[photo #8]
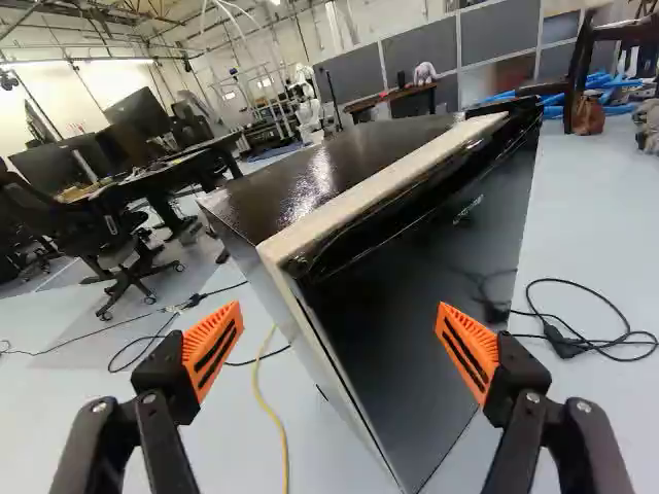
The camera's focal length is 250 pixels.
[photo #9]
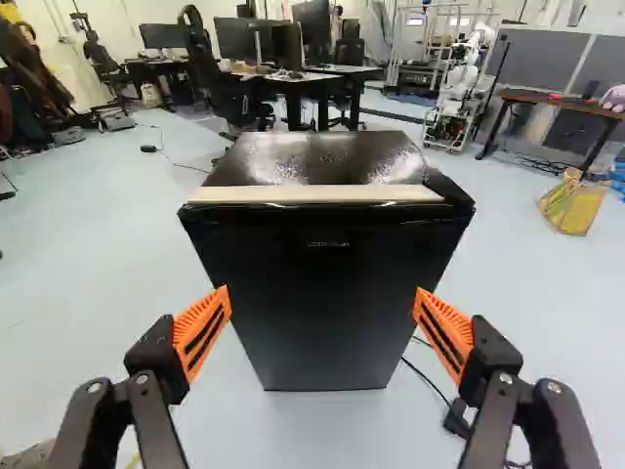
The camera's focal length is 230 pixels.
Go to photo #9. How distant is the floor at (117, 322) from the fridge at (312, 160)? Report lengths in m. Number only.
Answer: 1.24
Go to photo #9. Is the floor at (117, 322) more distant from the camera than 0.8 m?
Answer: yes
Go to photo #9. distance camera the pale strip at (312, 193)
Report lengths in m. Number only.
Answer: 0.40
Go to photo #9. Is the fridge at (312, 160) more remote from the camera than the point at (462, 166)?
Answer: no
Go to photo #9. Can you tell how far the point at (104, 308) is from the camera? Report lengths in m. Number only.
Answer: 1.14
